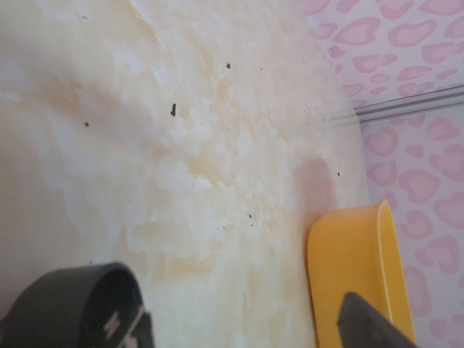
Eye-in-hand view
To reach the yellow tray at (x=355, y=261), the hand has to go right.
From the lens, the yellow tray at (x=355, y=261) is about 0.263 m away.
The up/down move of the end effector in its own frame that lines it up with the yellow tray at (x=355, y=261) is 0.122 m down.
